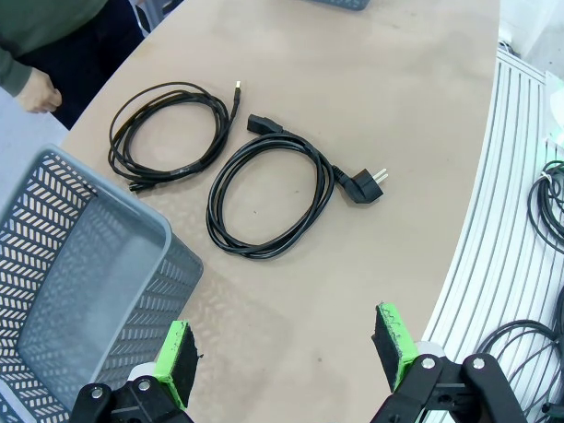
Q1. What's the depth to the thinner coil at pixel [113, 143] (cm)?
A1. about 42.3cm

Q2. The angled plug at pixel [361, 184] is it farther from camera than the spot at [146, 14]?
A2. no

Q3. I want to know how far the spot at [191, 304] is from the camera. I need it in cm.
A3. about 36.8cm

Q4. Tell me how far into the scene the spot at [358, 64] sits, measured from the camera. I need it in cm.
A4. about 46.0cm

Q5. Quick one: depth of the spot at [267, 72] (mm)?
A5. about 464mm

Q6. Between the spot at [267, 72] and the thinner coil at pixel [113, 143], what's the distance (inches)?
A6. about 9.6in

